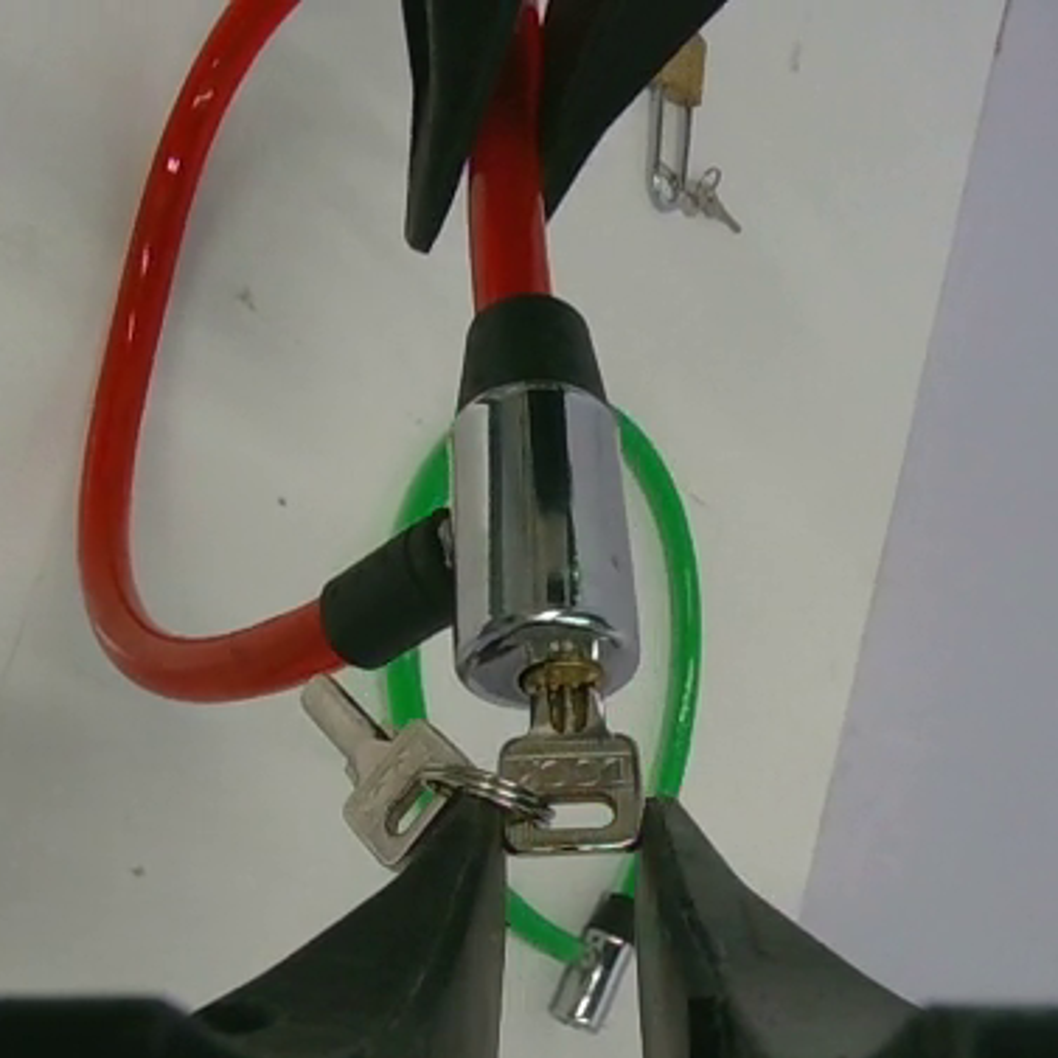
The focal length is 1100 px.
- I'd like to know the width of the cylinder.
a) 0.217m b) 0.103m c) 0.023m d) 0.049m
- c
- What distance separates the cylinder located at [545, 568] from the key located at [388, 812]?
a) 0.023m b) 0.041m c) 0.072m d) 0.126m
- b
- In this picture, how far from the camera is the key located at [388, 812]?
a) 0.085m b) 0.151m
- b
